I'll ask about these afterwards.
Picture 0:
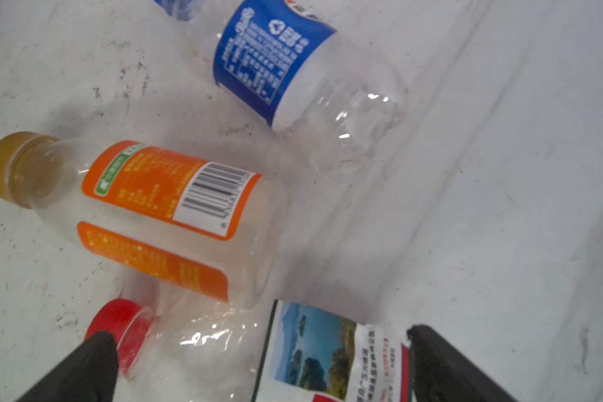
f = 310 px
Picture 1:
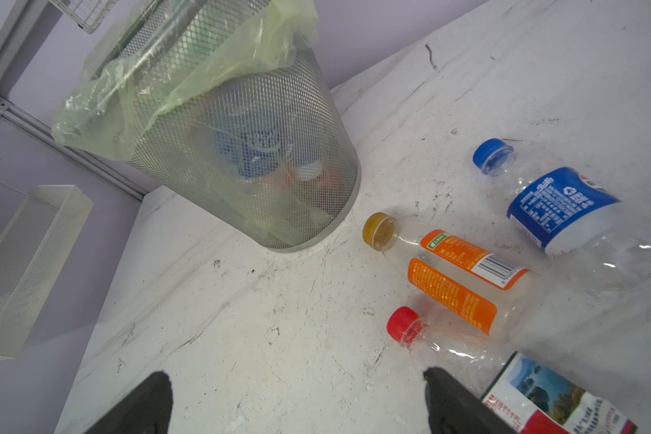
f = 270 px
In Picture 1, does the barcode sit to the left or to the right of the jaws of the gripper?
Right
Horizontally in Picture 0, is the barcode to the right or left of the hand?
Left
